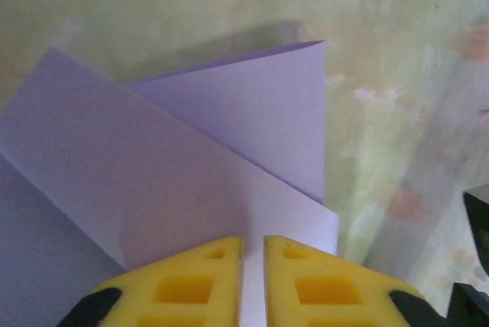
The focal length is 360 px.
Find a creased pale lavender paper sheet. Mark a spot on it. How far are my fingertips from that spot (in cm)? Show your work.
Where the fingertips would meet: pixel (253, 230), depth ≈ 9.5 cm
Creased pale lavender paper sheet: pixel (149, 186), depth ≈ 6.9 cm
Forward = object depth − fingertip depth = 6.9 − 9.5 = -2.6 cm
Right of the fingertips ≈ -2.0 cm
Down from the fingertips ≈ -1.7 cm
Total distance = √(forward² + right² + down²) = √((-2.6)² + (-2.0)² + (-1.7)²) = 3.7 cm
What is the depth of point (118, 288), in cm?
6.4
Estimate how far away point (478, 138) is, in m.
0.262
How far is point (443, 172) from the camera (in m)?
0.219
